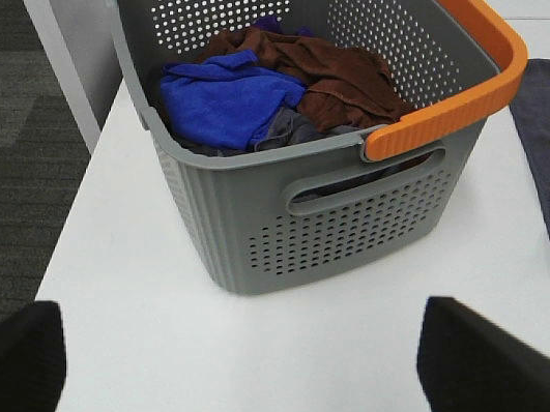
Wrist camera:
For the fingers to line up with the grey perforated basket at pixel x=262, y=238, the hand should shift 19 mm right.
For alignment with the towel at pixel x=224, y=101, the direction of travel is left.
The grey perforated basket lies at roughly 379 mm from the camera.
The remaining forward travel before the fingers are even with the towel at pixel x=224, y=101 is 411 mm.
